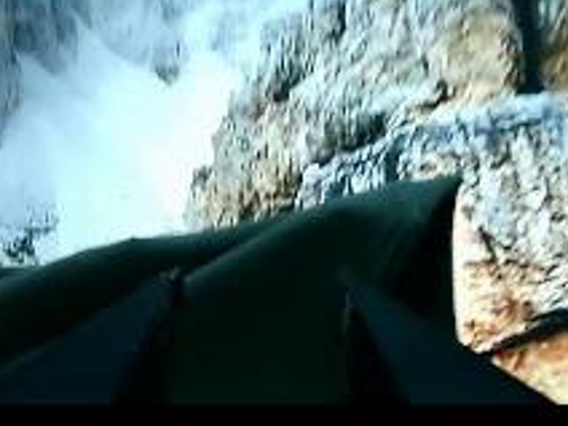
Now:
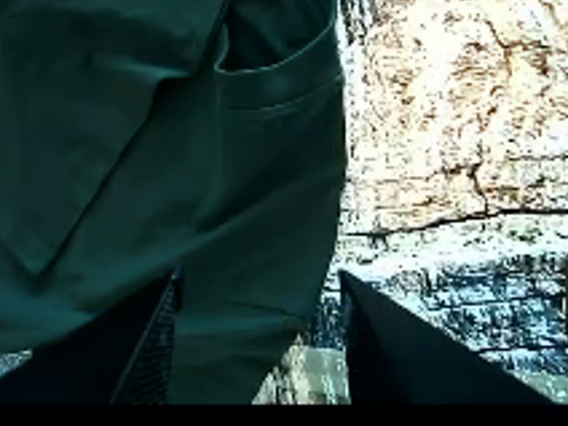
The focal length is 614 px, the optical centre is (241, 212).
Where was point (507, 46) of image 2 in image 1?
out of view
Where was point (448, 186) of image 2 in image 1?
out of view
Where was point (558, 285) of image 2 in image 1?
out of view
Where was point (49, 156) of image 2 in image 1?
out of view
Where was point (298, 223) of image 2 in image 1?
out of view
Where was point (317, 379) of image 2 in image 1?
out of view
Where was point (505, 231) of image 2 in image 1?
out of view
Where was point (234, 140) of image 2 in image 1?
out of view
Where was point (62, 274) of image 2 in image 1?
out of view
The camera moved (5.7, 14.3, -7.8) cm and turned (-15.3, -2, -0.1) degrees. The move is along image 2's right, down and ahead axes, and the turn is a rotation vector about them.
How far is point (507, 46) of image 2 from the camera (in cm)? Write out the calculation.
Same point in image 1: out of view, so can't triangulate
Estimated depth ≈ 35.8 cm
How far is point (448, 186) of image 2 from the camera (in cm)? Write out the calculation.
Same point in image 1: out of view, so can't triangulate
Estimated depth ≈ 37.5 cm
